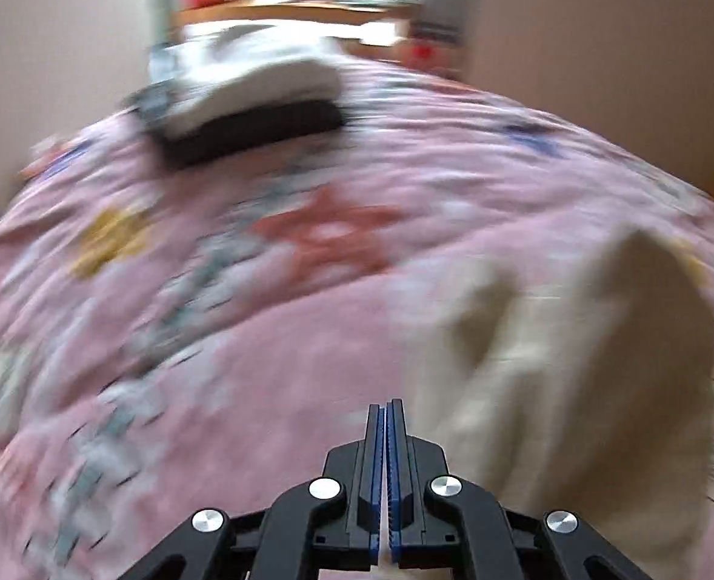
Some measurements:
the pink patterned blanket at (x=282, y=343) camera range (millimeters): 330
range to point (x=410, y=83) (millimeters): 715
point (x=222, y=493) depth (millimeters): 246
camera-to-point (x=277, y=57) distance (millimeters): 487
